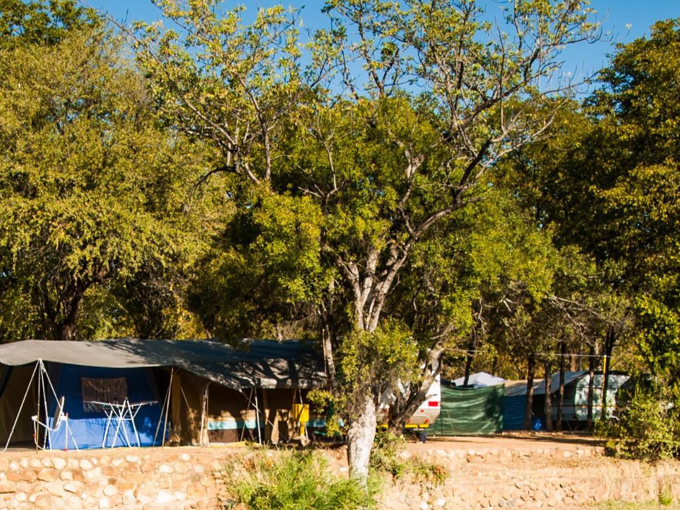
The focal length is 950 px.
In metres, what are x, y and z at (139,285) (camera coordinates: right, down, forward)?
(-4.94, 0.74, 23.47)

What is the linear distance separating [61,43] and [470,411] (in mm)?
14663

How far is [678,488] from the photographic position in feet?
62.5

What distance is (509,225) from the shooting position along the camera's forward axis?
61.6 ft

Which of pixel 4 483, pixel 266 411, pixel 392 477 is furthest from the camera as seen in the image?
pixel 266 411

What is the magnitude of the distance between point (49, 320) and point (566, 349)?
1768cm

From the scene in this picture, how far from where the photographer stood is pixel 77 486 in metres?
14.4

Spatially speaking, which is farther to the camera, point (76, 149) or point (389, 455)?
point (76, 149)

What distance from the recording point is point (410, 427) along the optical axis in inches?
919

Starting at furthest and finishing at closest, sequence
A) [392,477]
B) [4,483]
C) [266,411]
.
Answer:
[266,411] → [392,477] → [4,483]

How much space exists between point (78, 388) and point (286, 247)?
553cm

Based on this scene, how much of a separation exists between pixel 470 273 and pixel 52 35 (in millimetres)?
17401

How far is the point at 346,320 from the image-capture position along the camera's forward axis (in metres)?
17.8

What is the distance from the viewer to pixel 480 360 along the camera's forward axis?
41.4 m

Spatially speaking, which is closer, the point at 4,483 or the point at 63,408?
the point at 4,483

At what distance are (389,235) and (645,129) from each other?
307 inches

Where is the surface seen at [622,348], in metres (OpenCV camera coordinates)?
(10.13, 3.36, 34.36)

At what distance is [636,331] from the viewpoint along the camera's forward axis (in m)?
20.7

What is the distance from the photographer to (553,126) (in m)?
25.5

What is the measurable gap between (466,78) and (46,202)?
30.5 ft

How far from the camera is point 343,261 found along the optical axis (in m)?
16.7

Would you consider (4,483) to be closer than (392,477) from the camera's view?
Yes

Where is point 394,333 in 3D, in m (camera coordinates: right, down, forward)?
(0.91, 1.30, 15.92)
